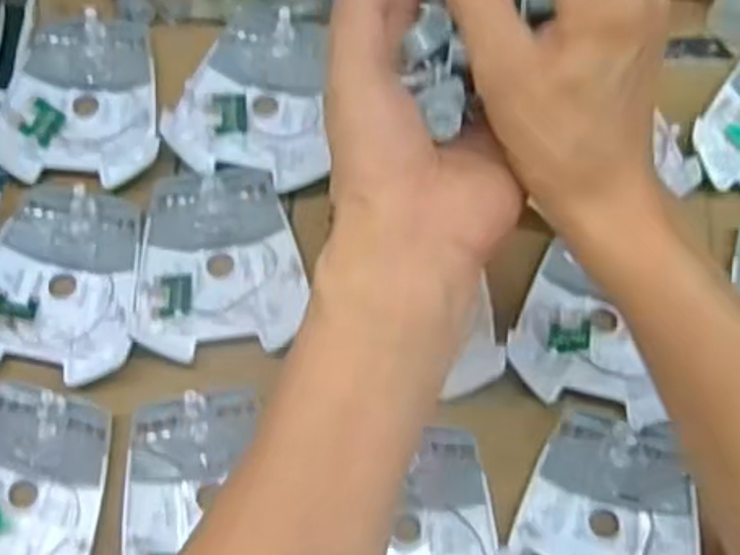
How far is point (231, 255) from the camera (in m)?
0.506
